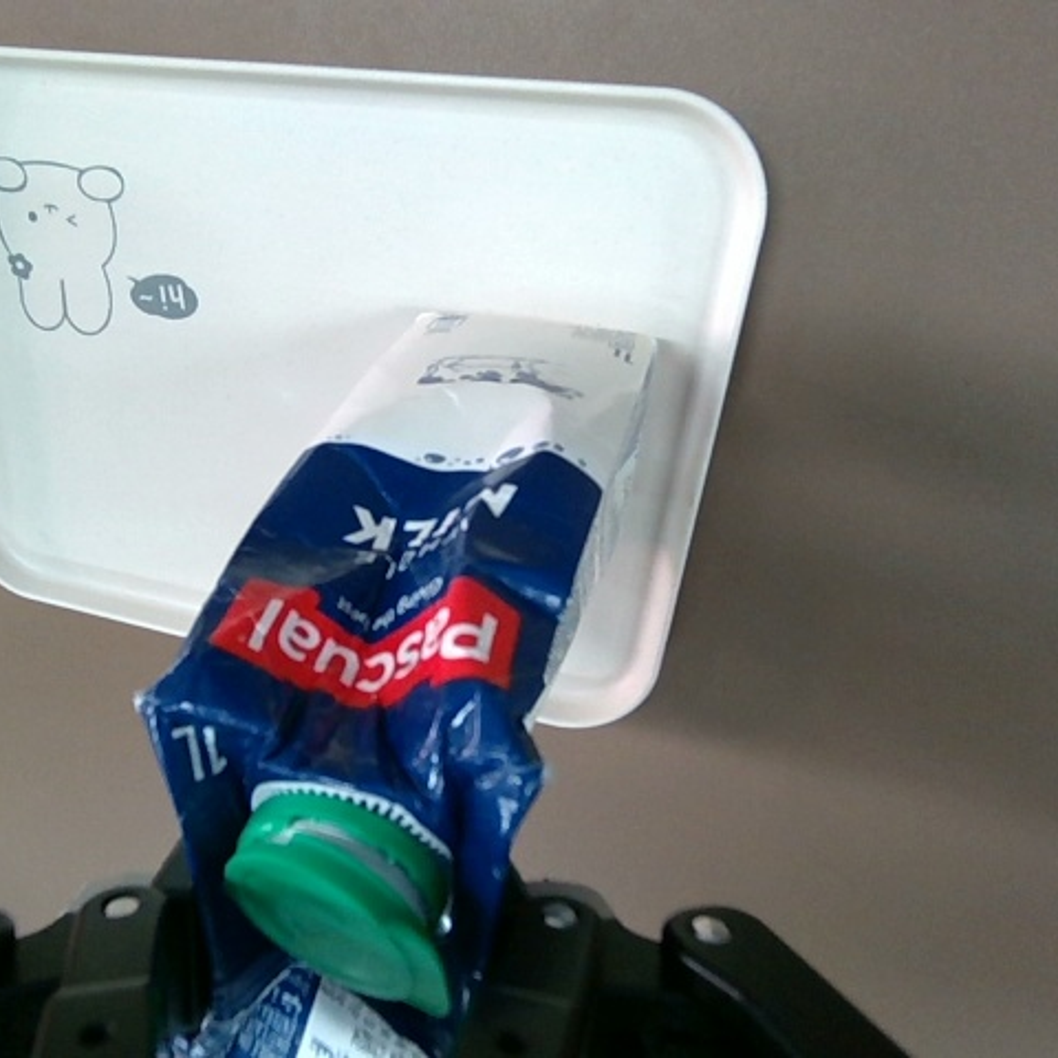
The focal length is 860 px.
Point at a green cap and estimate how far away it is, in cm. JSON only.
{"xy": [331, 880], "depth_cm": 11.0}
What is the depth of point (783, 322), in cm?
26.1
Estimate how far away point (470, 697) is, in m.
0.117
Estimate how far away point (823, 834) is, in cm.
32.7
